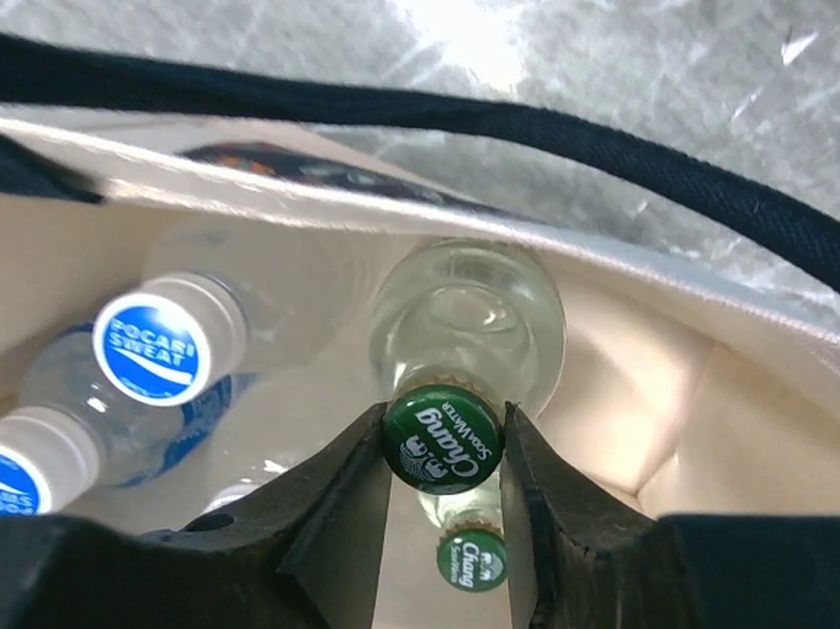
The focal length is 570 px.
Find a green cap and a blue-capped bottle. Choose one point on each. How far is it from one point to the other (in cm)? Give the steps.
Green cap: at (427, 444), depth ≈ 11.2 cm
Blue-capped bottle: at (77, 436), depth ≈ 16.9 cm
Offset in the image plane ≈ 10.8 cm
Depth offset = 16.9 − 11.2 = 5.7 cm
Straight-line distance = √(offset in the image plane² + depth offset²) = √(10.8² + 5.7²) = 12.2 cm
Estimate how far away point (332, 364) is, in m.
0.227
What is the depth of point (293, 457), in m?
0.194
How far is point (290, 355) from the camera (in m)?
0.204
